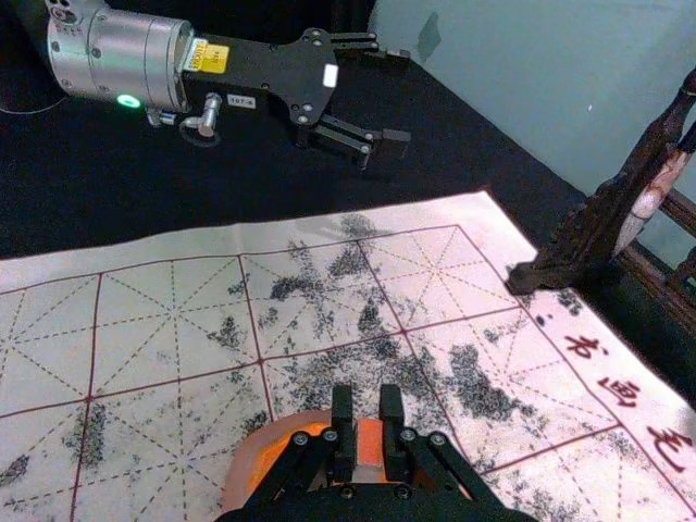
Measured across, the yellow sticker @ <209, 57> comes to 2.3 centimeters.
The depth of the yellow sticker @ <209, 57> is 27.0 centimeters.
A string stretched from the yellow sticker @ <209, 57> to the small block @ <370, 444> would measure 24.7 centimeters.
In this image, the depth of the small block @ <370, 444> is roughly 15.1 centimeters.
